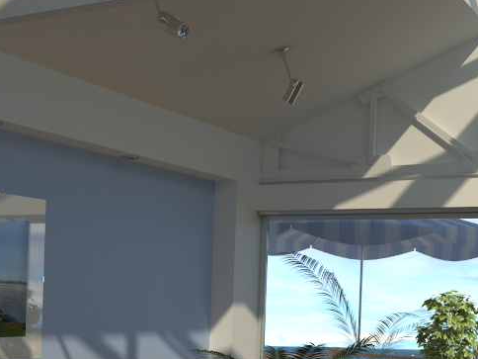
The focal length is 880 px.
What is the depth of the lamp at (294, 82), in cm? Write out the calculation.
Edges: (283, 46), (294, 104)
Actual size ≈ 36.7 cm
Size in pixels = √((294 - 283)² + (104 - 46)²) = 59 px
Depth = focal length · actual size / size in pixels = 880 · 36.7 / 59 = 547.4 cm
